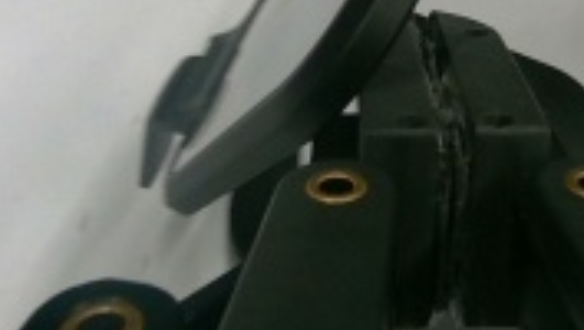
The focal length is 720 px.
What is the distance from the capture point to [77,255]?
0.218m

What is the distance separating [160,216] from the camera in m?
0.225

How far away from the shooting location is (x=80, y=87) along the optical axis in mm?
240

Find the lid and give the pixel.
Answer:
[328,4]

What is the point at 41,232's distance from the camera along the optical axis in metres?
0.220

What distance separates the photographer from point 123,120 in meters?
0.237

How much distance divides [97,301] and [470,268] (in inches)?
1.71

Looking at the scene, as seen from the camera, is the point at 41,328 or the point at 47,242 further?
the point at 47,242

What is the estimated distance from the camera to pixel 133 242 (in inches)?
8.69

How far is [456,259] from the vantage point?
8.9cm

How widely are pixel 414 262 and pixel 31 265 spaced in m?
0.157

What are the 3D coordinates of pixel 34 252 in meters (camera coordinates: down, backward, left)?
(0.024, -0.218, 0.073)

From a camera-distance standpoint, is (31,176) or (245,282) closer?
(245,282)

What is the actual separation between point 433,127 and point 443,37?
0.032m

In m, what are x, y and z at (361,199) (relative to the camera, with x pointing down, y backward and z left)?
(0.004, -0.076, -0.008)

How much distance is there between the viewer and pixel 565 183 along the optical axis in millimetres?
75

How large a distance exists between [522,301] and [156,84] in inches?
7.07
